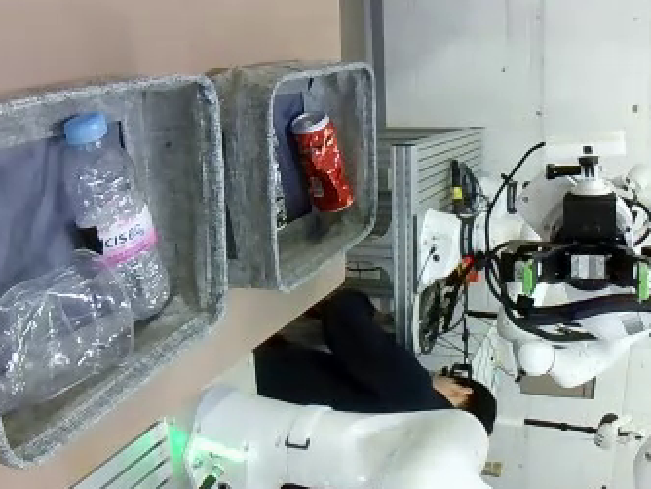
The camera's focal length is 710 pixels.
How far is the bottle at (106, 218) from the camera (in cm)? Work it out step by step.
Real size ≈ 5.6 cm
Edges: (80, 227), (149, 204)
Apparent size = √((149 − 80)² + (227 − 204)²) = 73 px
Depth = focal length × real size ÷ apparent size = 710 × 5.6 ÷ 73 = 54.5 cm
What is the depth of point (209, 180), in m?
0.584
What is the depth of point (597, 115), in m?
3.220
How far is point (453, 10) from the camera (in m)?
3.328
